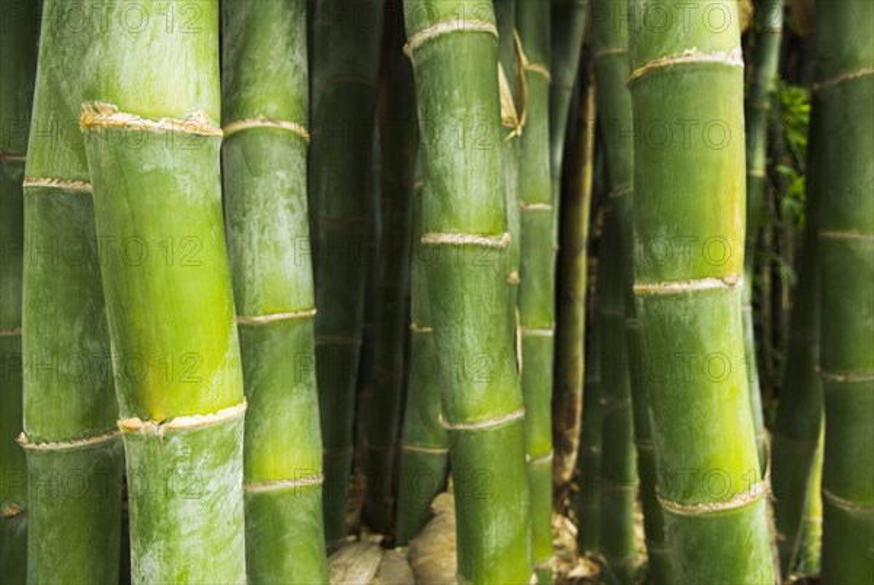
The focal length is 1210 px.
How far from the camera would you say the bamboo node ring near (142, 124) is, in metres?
1.045 m
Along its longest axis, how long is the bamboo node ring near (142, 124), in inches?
4.7 in
